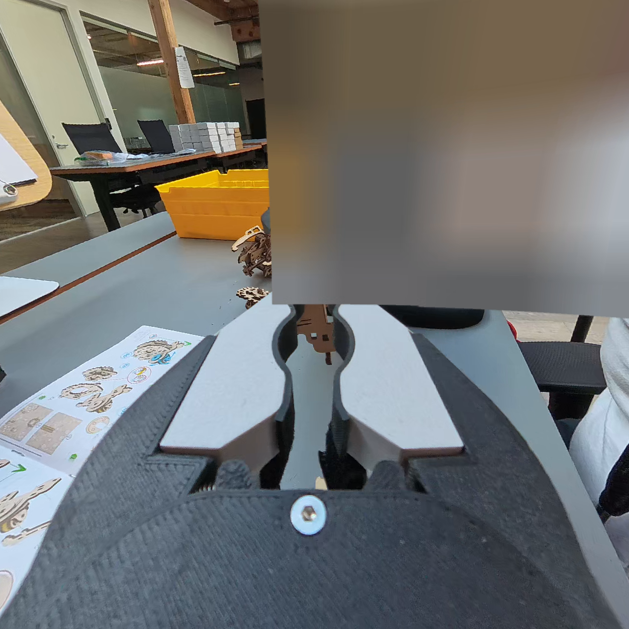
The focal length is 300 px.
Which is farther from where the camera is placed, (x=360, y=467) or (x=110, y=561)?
(x=360, y=467)

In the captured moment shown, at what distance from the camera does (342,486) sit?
0.617 ft

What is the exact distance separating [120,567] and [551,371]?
50.8 centimetres

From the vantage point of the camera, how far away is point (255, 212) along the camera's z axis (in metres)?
0.53

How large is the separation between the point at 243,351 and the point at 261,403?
2.1 cm

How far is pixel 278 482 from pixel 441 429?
15.6 cm

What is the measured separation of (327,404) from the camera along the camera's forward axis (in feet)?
0.79

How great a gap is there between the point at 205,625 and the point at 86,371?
31.4 cm

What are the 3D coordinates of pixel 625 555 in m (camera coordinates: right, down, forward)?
(0.231, 0.177, 0.228)

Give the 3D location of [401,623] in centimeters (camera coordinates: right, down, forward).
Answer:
(1.2, 4.0, 4.1)

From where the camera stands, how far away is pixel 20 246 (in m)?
3.17

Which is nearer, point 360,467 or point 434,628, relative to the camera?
point 434,628

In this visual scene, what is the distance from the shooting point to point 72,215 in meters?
4.23

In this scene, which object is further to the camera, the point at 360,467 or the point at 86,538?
the point at 360,467

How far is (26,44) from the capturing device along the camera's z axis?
3.42 meters

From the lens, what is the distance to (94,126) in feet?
8.48

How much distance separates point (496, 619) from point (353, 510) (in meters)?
0.02

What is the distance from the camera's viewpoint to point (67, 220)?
412.7 cm

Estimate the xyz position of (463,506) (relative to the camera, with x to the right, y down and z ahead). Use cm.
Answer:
(2.7, 3.4, 5.5)

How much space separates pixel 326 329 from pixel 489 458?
100 millimetres

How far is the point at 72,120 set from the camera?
399.0cm
